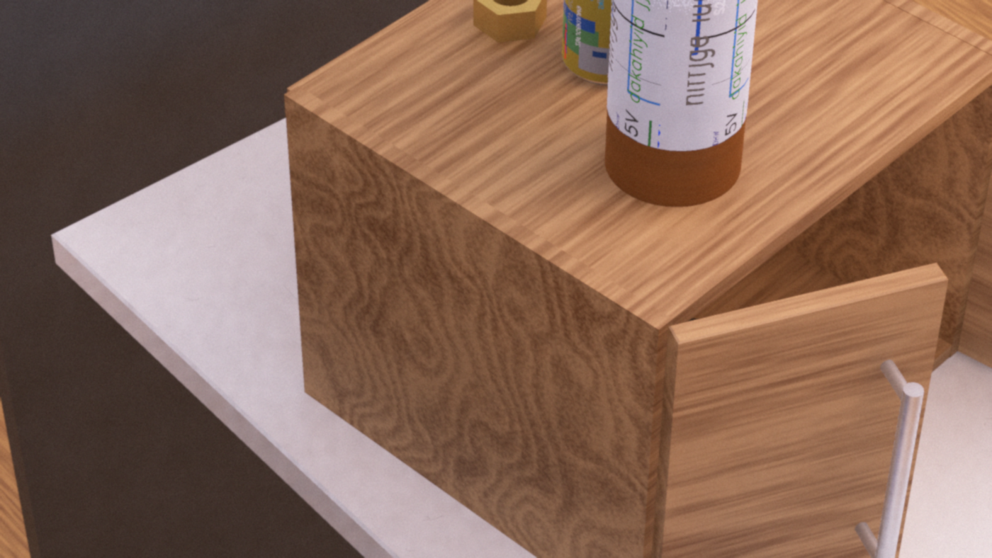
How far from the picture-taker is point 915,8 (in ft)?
4.81

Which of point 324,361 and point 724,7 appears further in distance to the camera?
point 324,361

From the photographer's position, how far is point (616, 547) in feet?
4.58

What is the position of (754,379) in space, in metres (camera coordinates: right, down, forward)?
(0.137, 0.053, 1.293)

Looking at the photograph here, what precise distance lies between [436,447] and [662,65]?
326 mm

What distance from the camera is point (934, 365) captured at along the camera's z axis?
158.0 centimetres

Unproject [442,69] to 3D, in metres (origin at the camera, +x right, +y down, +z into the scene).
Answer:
(-0.031, -0.122, 1.421)

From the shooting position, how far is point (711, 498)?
4.424 feet

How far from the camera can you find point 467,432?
144.9 cm

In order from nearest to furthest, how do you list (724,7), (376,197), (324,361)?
(724,7) < (376,197) < (324,361)

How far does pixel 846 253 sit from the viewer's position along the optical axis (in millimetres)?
1613

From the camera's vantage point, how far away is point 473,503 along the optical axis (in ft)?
4.88

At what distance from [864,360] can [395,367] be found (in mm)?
302

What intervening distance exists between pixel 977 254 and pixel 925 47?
162 mm

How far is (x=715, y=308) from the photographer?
1.61 metres

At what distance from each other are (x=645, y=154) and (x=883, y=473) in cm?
23.7

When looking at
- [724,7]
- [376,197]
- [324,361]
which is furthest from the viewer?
[324,361]

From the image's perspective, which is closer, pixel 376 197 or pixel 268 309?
pixel 376 197

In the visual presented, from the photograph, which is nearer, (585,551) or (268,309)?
(585,551)

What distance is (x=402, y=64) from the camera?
142.4 centimetres

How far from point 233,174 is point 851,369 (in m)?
0.57

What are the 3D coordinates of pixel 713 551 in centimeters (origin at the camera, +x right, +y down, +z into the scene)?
(12.3, 15.4, 138.0)

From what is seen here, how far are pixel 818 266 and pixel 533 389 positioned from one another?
33.7 centimetres
